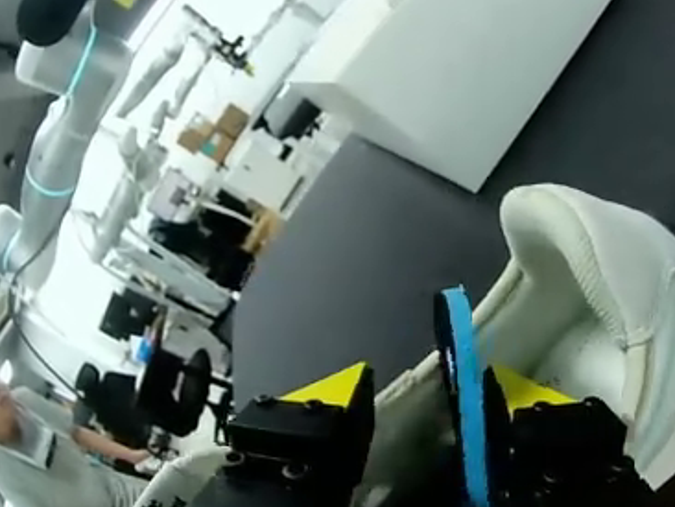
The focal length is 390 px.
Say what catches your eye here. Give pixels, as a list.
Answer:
- blue-edged insole (463,336)

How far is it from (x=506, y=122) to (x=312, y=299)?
28.2 centimetres

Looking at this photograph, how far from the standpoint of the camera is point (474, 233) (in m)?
0.27

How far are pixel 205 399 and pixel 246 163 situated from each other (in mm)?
2180

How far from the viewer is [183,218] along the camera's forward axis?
4.27m

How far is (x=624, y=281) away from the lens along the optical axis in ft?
0.23

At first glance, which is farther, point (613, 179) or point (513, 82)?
point (513, 82)

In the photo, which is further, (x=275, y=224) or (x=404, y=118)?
(x=275, y=224)

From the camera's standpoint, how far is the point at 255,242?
2.97 m

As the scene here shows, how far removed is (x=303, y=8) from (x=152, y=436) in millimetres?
4527

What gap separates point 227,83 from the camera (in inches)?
148.74

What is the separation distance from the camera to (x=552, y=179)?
22.7 centimetres

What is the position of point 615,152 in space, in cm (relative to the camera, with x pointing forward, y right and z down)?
(19.0, 16.8, -6.2)

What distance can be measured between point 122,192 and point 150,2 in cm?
332.8

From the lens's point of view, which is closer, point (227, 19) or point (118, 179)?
point (118, 179)

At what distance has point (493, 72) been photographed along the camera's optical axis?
0.25m

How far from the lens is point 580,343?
5.09 inches

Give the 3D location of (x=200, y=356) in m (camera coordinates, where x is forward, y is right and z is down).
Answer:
(2.278, -0.876, 0.635)
